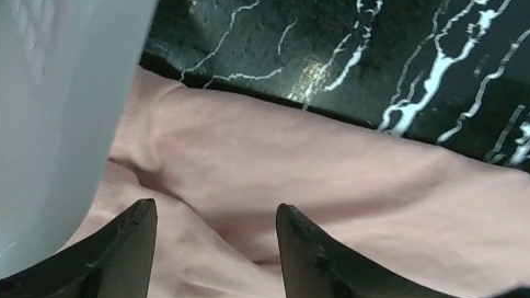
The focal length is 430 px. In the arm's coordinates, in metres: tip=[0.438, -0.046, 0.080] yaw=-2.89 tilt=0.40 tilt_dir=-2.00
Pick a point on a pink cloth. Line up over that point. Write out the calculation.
Pink cloth: pixel (472, 230)
Spot straight below the gripper: (185, 134)
Gap right in the image ≈ 0.196 m
Gap up in the image ≈ -0.097 m
Image right, in the arm's axes = (cos(yaw), sin(yaw)) = (cos(-2.89), sin(-2.89)) = (-0.969, -0.249)
Image up, in the arm's axes = (-sin(yaw), cos(yaw)) = (0.249, -0.969)
Move = gap right × image right + gap up × image up = 0.196 × (-0.969, -0.249) + (-0.097) × (0.249, -0.969) = (-0.214, 0.045) m
New position = tip + move = (0.438, -0.046) + (-0.214, 0.045) = (0.224, -0.001) m
Length of the move = √((-0.214)² + 0.045²) = 0.219 m
Lined up before the move (within 0.02 m)? 0.219 ≥ 0.02, so no
